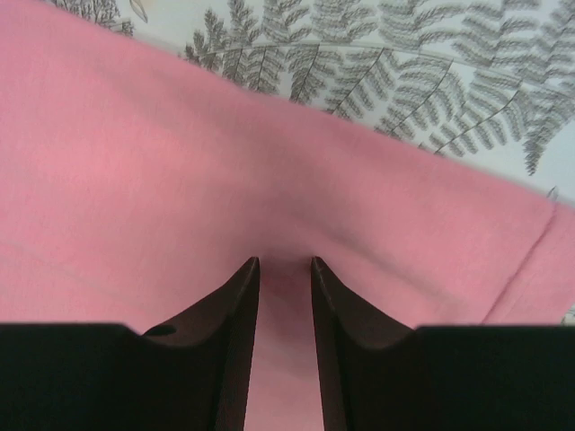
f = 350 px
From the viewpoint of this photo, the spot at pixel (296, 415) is 176 mm away.
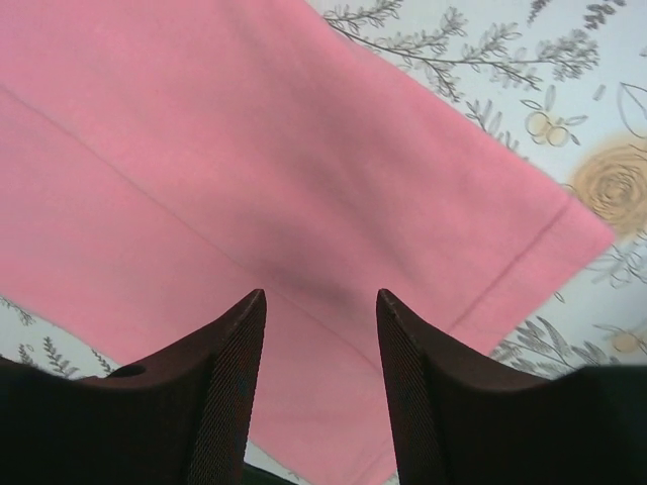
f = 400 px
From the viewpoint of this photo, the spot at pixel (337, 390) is 217 mm away.
